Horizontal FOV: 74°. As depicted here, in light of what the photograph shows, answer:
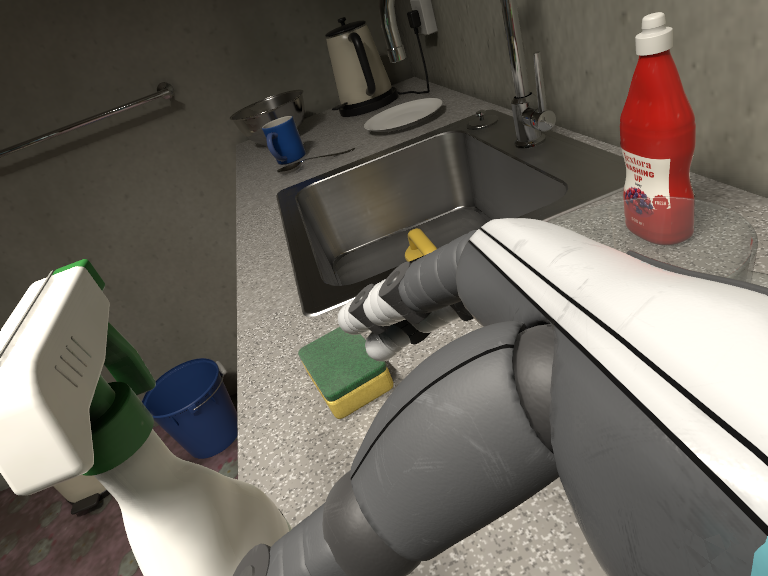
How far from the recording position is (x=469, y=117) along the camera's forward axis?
1123 mm

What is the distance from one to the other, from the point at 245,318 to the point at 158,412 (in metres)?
1.347

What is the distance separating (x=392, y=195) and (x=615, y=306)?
1071 millimetres

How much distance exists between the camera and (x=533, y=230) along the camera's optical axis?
0.114 m

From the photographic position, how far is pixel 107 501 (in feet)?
5.913

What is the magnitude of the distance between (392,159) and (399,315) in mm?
957

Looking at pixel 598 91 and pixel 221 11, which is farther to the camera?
pixel 221 11

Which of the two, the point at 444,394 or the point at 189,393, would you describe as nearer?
the point at 444,394

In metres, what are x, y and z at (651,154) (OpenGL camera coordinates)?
(0.261, 0.130, -0.502)

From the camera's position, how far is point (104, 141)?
5.115ft

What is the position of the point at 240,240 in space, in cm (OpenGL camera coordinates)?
(-26.2, 8.7, -93.9)

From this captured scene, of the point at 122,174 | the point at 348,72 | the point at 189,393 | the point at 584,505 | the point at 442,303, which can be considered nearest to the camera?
the point at 584,505

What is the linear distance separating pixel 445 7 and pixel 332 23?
19.07 inches

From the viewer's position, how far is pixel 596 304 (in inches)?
3.07

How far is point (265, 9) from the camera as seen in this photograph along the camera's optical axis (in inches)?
59.31

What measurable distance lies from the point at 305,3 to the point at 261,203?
804 millimetres

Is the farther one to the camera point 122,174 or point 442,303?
point 122,174

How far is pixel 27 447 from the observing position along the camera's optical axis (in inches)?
6.40

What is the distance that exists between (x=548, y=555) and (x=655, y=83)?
0.415 meters

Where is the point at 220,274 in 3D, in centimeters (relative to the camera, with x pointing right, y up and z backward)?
(-58.7, 4.8, -184.5)

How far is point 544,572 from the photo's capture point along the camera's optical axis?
319 mm

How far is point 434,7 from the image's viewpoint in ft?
4.208

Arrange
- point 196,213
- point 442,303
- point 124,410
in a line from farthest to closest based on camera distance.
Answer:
point 196,213
point 124,410
point 442,303
